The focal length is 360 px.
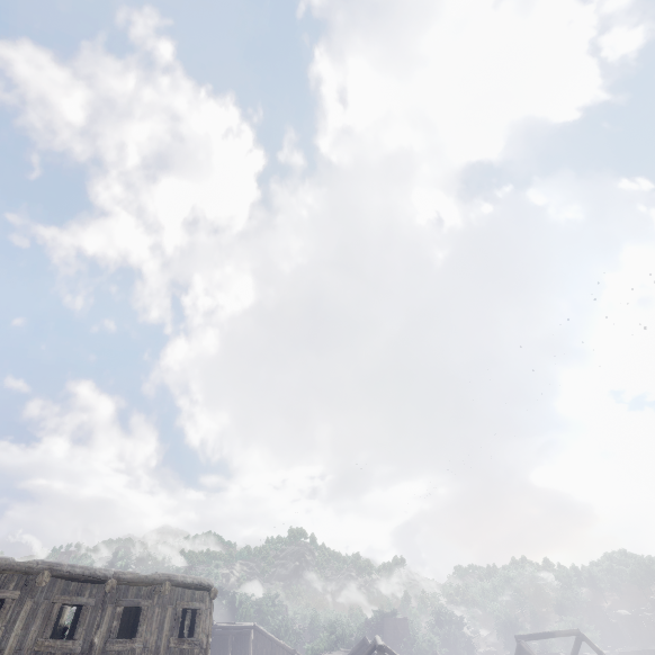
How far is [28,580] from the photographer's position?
1131 centimetres

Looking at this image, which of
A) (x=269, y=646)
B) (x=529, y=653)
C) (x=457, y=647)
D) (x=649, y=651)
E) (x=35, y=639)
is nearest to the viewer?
(x=35, y=639)

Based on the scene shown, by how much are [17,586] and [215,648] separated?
40534 millimetres

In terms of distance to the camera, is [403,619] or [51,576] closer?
[51,576]

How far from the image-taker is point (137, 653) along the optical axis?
41.1ft

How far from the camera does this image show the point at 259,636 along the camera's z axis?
41.6 m

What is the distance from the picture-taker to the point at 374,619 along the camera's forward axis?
64.9 meters

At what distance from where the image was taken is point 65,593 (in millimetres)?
11950

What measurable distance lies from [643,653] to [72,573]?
77953 millimetres

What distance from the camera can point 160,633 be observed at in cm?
1332

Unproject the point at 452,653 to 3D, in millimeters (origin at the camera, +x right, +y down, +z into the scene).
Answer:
(22668, 59778, 67070)

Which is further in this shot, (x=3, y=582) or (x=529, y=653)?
(x=529, y=653)

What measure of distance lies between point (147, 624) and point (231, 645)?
35381 mm

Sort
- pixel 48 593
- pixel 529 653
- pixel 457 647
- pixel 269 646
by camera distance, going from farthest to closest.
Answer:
pixel 457 647, pixel 269 646, pixel 529 653, pixel 48 593

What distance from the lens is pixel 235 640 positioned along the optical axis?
4096 cm

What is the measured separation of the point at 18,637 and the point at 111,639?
2.83 meters

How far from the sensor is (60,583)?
39.3 ft

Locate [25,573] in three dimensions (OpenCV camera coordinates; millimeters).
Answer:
(-10019, 8074, 11411)

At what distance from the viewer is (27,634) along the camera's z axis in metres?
10.8

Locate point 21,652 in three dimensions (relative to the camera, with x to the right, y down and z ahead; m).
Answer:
(-9.33, 9.83, 10.50)

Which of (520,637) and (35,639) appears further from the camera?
(520,637)

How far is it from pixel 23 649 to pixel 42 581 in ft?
5.69

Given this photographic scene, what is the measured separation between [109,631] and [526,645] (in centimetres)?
3071
